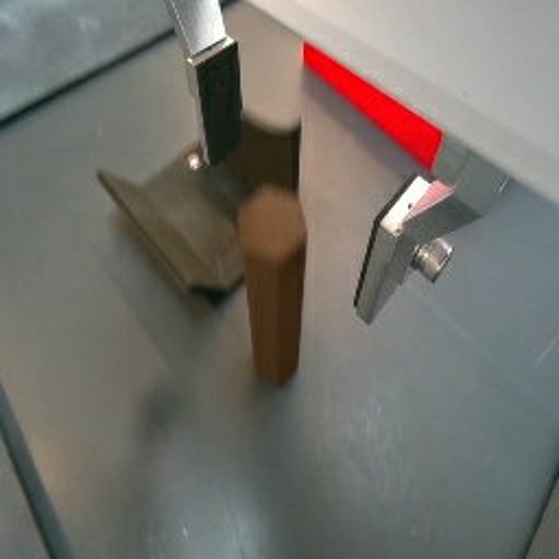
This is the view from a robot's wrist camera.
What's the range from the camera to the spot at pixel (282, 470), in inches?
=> I'd estimate 7.9in.
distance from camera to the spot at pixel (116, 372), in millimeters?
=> It's roughly 229mm from the lens.
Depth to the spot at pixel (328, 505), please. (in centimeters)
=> Depth: 19.1cm.
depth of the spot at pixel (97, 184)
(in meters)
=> I'd estimate 0.312m.
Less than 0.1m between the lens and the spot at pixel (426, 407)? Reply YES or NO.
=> NO.
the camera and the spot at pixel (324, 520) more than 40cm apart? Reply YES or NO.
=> NO.
